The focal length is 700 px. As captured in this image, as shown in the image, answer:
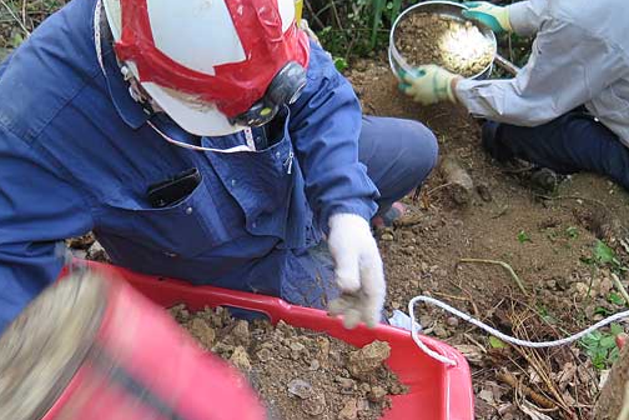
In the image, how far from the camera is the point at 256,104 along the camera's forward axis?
136 centimetres

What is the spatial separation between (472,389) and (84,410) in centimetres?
122

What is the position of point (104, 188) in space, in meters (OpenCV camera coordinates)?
(-0.46, -0.05, 1.59)

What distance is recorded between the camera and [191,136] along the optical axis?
156cm

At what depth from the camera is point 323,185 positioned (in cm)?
169

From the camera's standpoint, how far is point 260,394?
166cm

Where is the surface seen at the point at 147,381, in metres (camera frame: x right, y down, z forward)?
(-0.21, 0.22, 0.92)

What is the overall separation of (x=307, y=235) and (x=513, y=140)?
116 centimetres

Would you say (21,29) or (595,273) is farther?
(21,29)

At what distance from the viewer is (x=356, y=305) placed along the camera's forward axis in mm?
1643

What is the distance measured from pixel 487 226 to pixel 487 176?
1.09 feet

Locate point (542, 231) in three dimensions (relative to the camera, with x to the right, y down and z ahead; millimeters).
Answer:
(826, 80, 2482)

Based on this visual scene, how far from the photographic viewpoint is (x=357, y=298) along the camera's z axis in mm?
1633

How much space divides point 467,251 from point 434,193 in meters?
0.30

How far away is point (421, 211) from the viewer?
2.54 m

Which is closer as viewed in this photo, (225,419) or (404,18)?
(225,419)

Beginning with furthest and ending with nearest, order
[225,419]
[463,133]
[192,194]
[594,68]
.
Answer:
[463,133]
[594,68]
[192,194]
[225,419]

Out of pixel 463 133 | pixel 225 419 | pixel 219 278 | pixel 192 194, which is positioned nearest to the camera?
pixel 225 419

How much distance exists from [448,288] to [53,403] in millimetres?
1616

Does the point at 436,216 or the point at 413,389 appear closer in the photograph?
the point at 413,389

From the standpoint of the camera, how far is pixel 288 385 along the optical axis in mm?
1702

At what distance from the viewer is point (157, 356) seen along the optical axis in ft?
3.14

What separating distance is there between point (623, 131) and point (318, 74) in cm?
148
